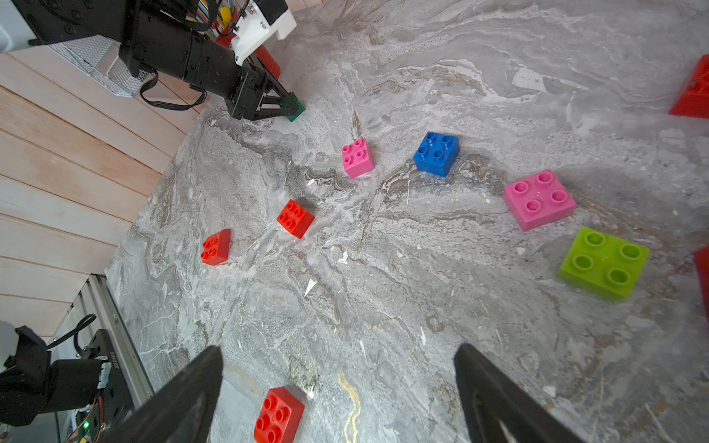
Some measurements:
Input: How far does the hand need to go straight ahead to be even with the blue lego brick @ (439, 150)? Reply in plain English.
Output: In the gripper's forward direction, the gap from the tips to the blue lego brick @ (439, 150) measures 17.8 centimetres.
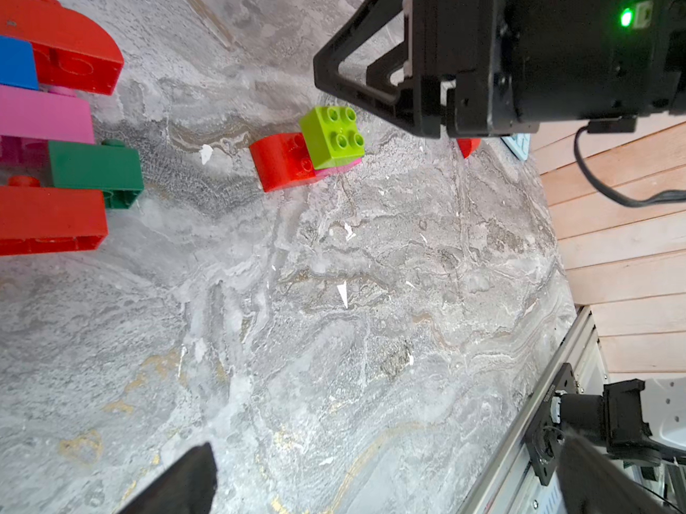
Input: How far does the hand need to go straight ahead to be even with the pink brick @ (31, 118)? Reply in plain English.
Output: In the gripper's forward direction, the gap from the tips to the pink brick @ (31, 118) measures 9.0 centimetres.
